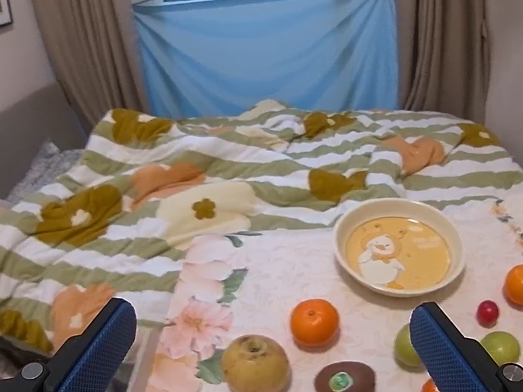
(1) If I'm looking through this camera, how far away is the big orange located at [313, 323]?
Solution: 0.346 m
(2) Would a 0.1 m slot accommodate the big orange located at [313, 323] widthwise? Reply YES or NO.
Solution: YES
(3) How far is the small red fruit located at [488, 311] from where the picture was taken?
Solution: 0.332 m
